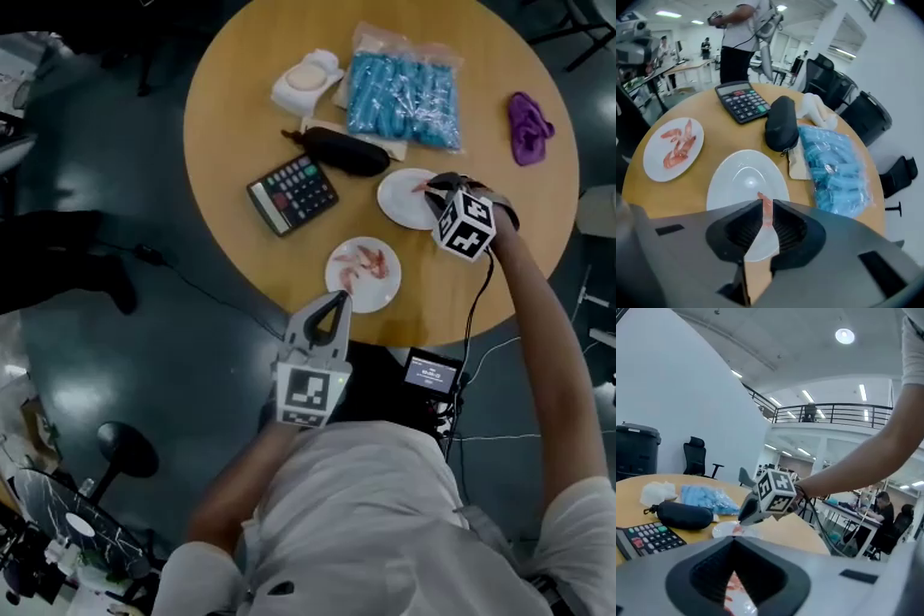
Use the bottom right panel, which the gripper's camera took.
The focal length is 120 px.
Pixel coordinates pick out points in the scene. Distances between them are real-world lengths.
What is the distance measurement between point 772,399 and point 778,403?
0.942ft

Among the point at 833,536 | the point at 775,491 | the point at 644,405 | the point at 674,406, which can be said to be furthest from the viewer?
the point at 833,536

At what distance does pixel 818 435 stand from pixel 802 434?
0.546 m

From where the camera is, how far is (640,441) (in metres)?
0.795

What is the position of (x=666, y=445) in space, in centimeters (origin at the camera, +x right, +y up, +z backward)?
(-160.5, 31.7, -144.1)

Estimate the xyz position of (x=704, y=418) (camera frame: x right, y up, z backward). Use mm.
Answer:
(-1152, 838, -1935)

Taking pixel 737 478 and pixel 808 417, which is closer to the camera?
pixel 737 478

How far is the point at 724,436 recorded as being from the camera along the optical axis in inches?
93.40

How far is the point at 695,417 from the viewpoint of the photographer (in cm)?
179.2

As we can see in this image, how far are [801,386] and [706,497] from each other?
525.3 centimetres

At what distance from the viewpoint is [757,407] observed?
9.986 feet

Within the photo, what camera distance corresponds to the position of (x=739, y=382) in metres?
2.426

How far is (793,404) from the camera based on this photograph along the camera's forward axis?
4.960 meters

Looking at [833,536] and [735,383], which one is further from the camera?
[735,383]

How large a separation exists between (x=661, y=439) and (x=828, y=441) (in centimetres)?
438.0

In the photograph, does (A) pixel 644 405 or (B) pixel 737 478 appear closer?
(A) pixel 644 405

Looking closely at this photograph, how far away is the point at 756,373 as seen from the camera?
13.558 ft

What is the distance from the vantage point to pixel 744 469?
6.752 feet

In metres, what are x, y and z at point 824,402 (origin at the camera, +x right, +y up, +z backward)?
(2.219, 2.327, -4.647)

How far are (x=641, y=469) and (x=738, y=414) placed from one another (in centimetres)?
220.4

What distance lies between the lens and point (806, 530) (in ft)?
1.809

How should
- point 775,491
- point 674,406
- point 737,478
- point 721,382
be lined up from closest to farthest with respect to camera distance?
point 775,491 < point 674,406 < point 721,382 < point 737,478

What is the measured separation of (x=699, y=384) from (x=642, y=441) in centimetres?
148.2
